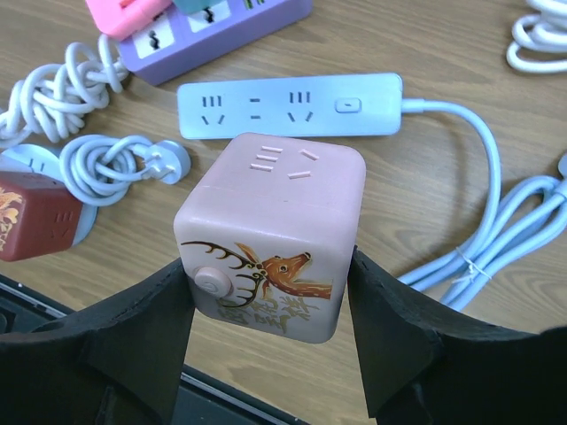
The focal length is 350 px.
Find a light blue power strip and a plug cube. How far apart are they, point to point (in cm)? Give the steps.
Light blue power strip: at (288, 104), depth ~ 26.4 cm
Plug cube: at (276, 208), depth ~ 10.7 cm
Difference in the image plane ~ 8.1 cm
Depth difference = 26.4 - 10.7 = 15.7 cm
Distance = sqrt(difference in the image plane**2 + depth difference**2) = sqrt(8.1**2 + 15.7**2) = 17.7 cm
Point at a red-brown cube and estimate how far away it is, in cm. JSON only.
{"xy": [31, 217], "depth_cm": 25.2}
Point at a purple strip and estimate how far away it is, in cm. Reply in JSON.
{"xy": [221, 22], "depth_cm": 26.7}
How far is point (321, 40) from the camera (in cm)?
28.7
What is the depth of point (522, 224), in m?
0.24
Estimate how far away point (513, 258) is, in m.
0.24
